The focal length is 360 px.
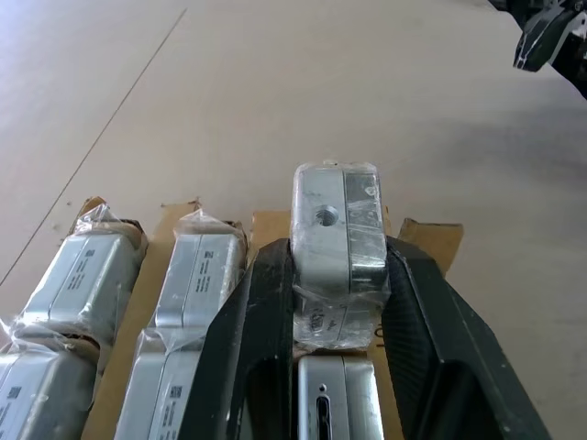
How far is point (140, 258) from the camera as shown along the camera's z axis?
0.151 metres

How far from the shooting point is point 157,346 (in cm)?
11.2

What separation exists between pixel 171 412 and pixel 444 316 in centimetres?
7.8

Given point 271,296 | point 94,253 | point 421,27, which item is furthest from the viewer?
point 421,27

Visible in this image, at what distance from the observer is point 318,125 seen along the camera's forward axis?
25.9 cm

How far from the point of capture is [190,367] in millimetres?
106

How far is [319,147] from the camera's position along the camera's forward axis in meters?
0.243

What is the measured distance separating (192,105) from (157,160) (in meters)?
0.066

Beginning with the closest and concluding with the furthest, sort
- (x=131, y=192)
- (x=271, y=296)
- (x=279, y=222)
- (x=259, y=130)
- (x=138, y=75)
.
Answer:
(x=271, y=296), (x=279, y=222), (x=131, y=192), (x=259, y=130), (x=138, y=75)

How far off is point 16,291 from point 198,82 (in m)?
0.207

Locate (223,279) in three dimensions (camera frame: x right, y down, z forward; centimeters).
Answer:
(-2.6, 2.0, 12.9)

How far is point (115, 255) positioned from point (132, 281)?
0.013m

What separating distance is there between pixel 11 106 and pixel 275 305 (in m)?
0.328

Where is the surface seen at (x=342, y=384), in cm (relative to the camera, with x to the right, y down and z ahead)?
(1.3, 4.5, 9.9)

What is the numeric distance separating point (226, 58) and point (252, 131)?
0.120m

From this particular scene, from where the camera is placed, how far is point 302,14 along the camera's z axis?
1.295 ft

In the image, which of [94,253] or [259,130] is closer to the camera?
[94,253]

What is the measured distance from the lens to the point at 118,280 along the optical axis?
5.40 inches

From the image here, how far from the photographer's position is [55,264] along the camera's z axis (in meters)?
0.135

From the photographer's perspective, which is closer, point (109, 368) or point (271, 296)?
point (271, 296)

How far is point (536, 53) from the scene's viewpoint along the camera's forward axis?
8.13 inches

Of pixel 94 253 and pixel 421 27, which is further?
pixel 421 27

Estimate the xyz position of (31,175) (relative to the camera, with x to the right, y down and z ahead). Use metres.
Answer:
(-0.170, -0.030, 0.230)
